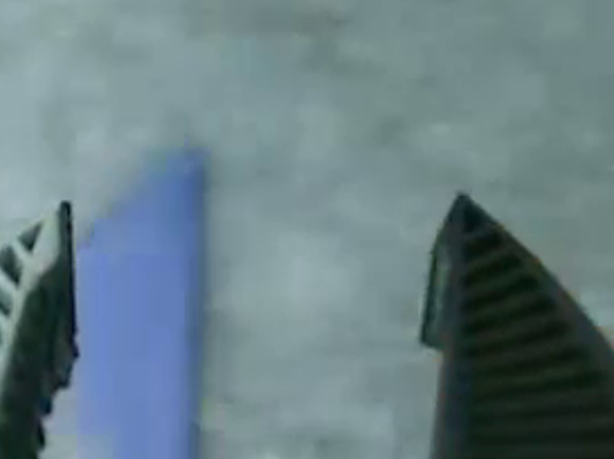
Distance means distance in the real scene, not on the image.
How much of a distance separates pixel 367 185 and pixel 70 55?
2.11 inches

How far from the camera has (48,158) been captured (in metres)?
0.162

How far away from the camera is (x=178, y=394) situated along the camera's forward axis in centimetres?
17.3

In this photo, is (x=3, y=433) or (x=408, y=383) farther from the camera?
(x=408, y=383)

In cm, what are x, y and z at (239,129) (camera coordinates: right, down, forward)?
(-1.1, -1.6, 16.7)

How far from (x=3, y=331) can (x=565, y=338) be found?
0.054 meters

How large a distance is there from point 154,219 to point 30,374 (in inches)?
2.63

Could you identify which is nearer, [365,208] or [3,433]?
[3,433]

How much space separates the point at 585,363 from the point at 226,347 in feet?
0.268

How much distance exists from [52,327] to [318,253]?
0.071 m

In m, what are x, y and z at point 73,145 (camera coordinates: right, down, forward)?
(-0.038, -0.013, 0.162)

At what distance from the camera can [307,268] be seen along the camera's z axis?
0.174 meters

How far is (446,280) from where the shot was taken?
114 mm

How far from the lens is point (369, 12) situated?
0.549 feet

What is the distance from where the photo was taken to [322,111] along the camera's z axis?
16.9 cm

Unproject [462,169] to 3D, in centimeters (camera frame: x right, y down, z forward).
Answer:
(2.5, -1.0, 17.5)

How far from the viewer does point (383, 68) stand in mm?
170

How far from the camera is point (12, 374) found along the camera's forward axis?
95 millimetres

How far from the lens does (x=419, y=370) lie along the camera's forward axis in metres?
0.181

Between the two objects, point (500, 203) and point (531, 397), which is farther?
point (500, 203)
